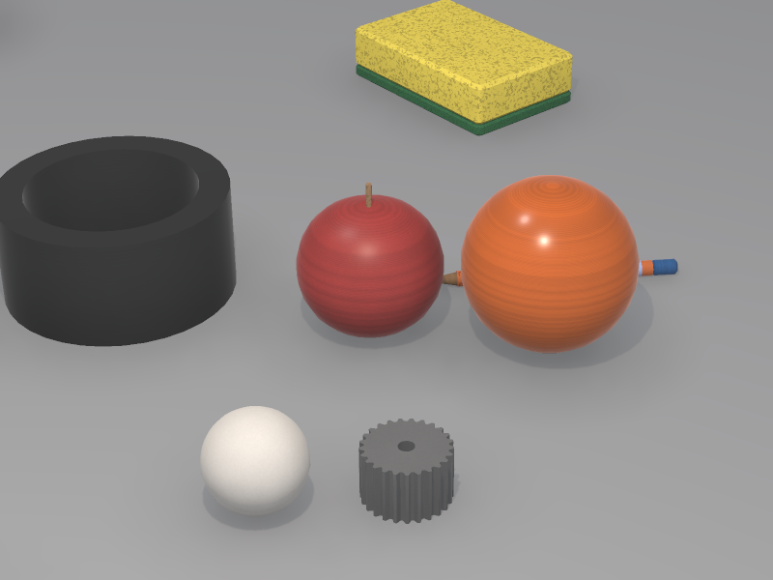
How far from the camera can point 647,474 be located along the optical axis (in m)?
0.644

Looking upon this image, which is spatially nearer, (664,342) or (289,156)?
(664,342)

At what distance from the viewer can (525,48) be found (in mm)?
915

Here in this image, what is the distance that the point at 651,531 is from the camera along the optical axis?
0.615m

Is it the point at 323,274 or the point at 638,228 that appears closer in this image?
the point at 323,274

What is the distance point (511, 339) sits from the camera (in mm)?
693

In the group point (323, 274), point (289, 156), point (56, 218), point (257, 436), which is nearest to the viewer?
point (257, 436)

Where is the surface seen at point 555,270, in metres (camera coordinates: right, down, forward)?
(0.066, -0.008, 0.668)

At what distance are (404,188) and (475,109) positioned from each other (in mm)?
70

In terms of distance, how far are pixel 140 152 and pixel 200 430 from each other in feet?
0.527

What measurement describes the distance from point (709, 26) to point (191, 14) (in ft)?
1.015

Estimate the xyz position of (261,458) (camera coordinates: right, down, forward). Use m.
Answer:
(-0.044, 0.059, 0.601)

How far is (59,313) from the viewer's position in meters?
0.718

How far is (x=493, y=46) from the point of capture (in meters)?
0.917

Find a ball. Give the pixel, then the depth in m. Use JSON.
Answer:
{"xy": [550, 264], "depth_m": 0.668}

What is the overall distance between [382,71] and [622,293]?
0.968 feet

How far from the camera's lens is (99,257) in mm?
700

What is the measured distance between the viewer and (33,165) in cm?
76.1
